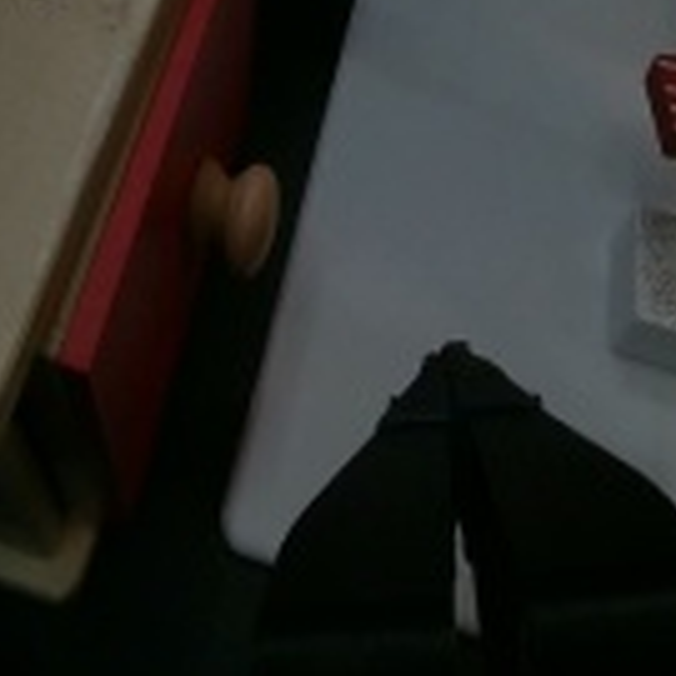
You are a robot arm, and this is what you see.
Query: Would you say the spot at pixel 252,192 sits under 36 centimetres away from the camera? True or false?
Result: true
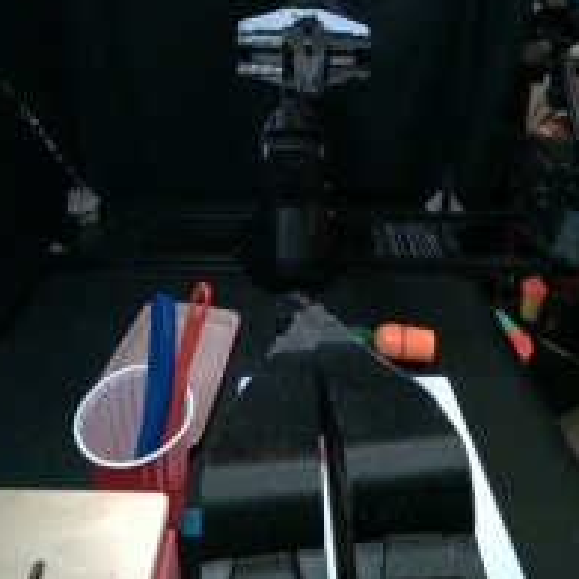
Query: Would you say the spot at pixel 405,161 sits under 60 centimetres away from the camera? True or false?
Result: false
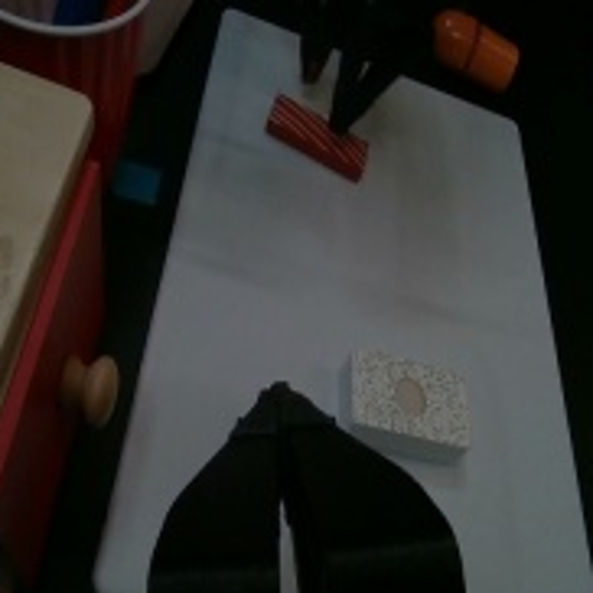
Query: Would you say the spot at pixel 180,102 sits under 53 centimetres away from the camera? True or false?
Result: true
